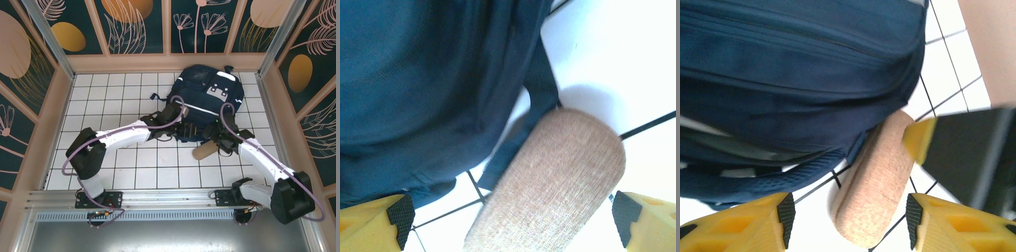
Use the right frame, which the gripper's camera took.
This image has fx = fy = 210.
1. My fingers vs the pouch at (875, 194): how far apart, left to right? No need to be exact.
It comes to 0.03 metres right.
2. Can you tell how far the pouch at (875, 194) is from the camera? No need to be exact.
About 0.21 metres from the camera.
